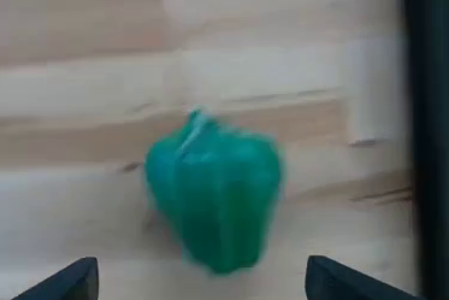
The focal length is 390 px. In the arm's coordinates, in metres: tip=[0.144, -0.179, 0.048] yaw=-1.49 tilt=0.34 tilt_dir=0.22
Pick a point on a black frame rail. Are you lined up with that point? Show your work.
Black frame rail: at (448, 146)
Spot straight below the gripper: (203, 255)
Offset right in the image ~ 0.099 m
Offset up in the image ~ 0.041 m
Image right, in the arm's axes = (cos(yaw), sin(yaw)) = (cos(-1.49), sin(-1.49)) = (0.081, -0.997)
Image up, in the arm's axes = (-sin(yaw), cos(yaw)) = (0.997, 0.081)
Move = offset right * image right + offset up * image up = 0.099 * (0.081, -0.997) + 0.041 * (0.997, 0.081) = (0.049, -0.095) m
Target = tip + move = (0.144, -0.179) + (0.049, -0.095) = (0.193, -0.274) m
Length of the move = sqrt(0.049**2 + (-0.095)**2) = 0.107 m
Lined up (within 0.02 m)? 0.107 >= 0.02, so no
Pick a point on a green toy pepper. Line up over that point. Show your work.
Green toy pepper: at (213, 201)
Spot straight below the gripper: (203, 255)
Offset right in the image ~ 0.004 m
Offset up in the image ~ 0.020 m
Image right, in the arm's axes = (cos(yaw), sin(yaw)) = (cos(-1.49), sin(-1.49)) = (0.081, -0.997)
Image up, in the arm's axes = (-sin(yaw), cos(yaw)) = (0.997, 0.081)
Move = offset right * image right + offset up * image up = 0.004 * (0.081, -0.997) + 0.020 * (0.997, 0.081) = (0.020, -0.002) m
Target = tip + move = (0.144, -0.179) + (0.020, -0.002) = (0.164, -0.181) m
Length of the move = sqrt(0.020**2 + (-0.002)**2) = 0.02010 m
Lined up to begin with (within 0.02 m)? 0.02010 >= 0.02, so no
